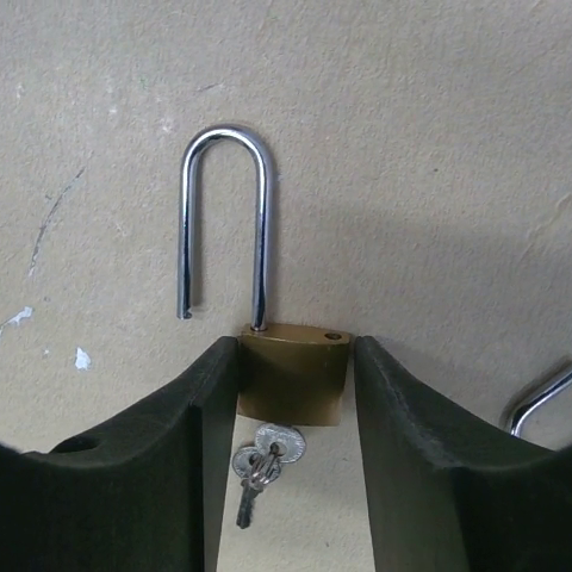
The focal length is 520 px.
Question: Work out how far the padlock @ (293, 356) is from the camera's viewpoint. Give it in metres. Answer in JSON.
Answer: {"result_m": 0.139}

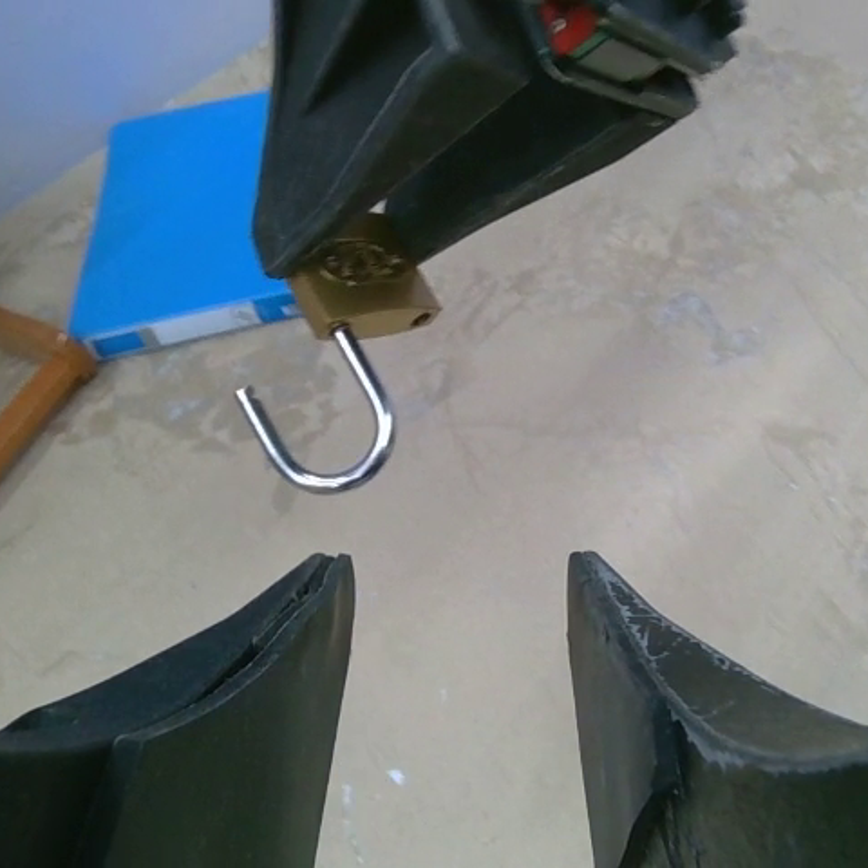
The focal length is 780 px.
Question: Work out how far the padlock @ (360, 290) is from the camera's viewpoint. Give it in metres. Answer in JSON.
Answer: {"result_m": 0.185}

